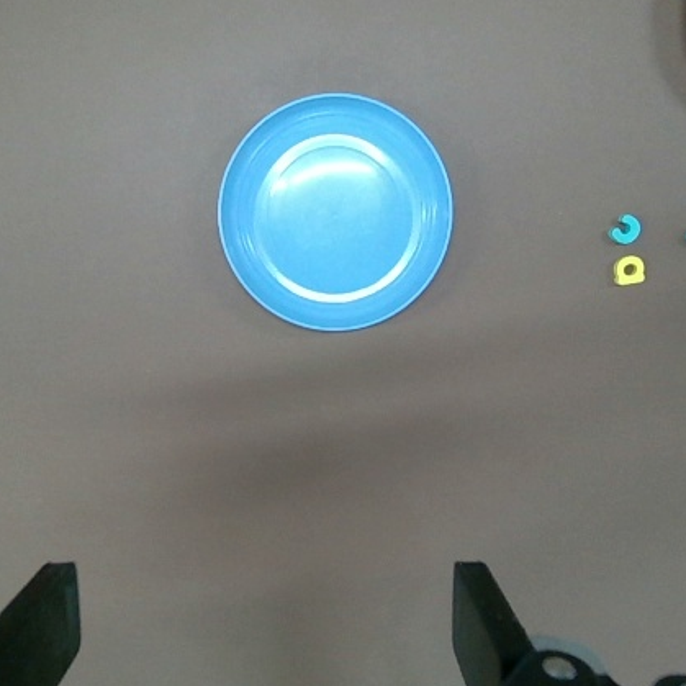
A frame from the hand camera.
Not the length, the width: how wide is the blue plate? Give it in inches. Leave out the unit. 7.8
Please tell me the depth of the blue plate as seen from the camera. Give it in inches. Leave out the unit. 21.7
